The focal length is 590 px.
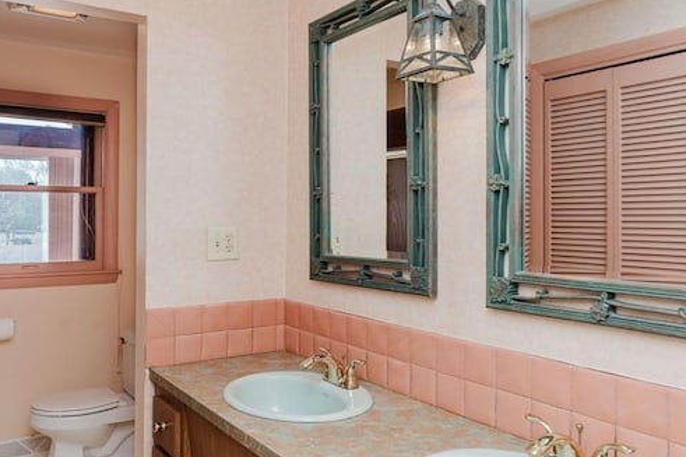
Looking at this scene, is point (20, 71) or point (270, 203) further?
point (20, 71)

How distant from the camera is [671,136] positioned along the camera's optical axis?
3.70 feet

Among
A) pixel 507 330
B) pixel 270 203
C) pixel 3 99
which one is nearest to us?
pixel 507 330

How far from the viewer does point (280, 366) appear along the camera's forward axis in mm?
1991

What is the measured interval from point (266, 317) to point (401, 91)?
3.26ft

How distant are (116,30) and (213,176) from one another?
53.5 inches

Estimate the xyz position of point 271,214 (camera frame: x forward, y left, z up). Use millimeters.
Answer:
(2223, 271, 53)

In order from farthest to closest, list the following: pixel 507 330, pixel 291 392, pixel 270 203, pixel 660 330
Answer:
pixel 270 203, pixel 291 392, pixel 507 330, pixel 660 330

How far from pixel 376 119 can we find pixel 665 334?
1023mm

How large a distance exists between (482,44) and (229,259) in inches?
45.4

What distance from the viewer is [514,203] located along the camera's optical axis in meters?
1.39

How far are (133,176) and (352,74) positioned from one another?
1.99 meters

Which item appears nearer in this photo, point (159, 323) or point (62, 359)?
point (159, 323)

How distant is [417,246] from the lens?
1.66 meters

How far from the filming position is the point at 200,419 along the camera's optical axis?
1.67 metres

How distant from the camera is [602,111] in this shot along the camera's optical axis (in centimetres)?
124

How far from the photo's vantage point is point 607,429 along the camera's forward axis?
122 centimetres

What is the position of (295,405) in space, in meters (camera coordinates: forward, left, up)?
(1.86, 0.15, -0.55)

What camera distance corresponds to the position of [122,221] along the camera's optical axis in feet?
11.2

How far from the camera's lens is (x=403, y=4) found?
169cm

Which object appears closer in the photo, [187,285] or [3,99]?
[187,285]

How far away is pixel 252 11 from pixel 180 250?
92 centimetres

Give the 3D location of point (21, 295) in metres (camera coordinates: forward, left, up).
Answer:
(3.09, 1.72, -0.36)
